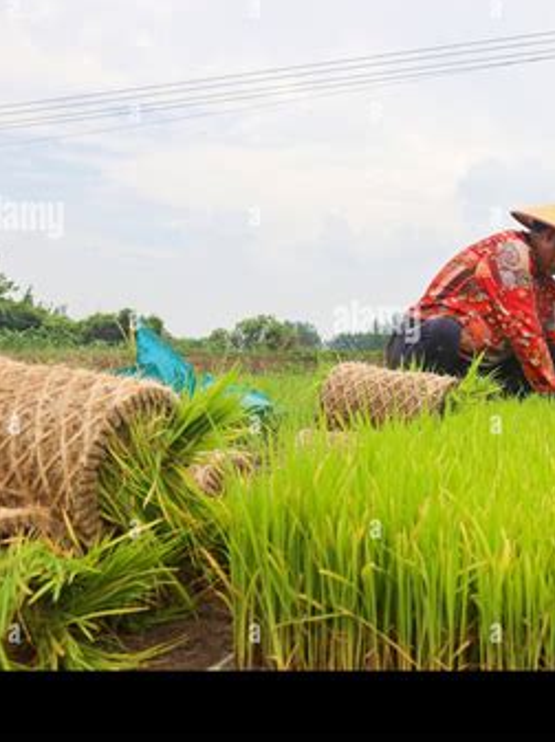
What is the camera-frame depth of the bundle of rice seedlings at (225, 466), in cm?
222.3
